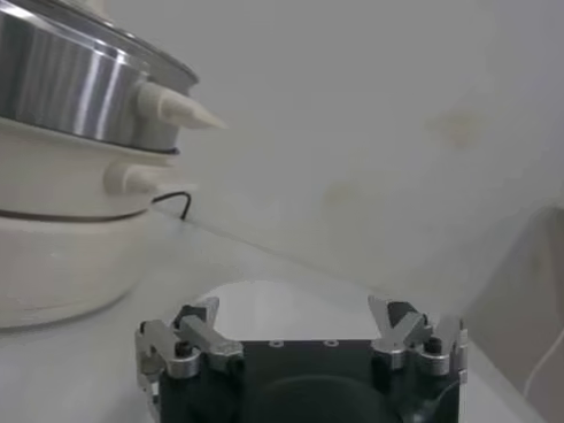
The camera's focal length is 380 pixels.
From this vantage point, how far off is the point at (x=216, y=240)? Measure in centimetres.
64.0 cm.

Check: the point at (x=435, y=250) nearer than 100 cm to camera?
Yep.

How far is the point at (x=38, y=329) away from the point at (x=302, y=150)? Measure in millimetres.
483 mm.

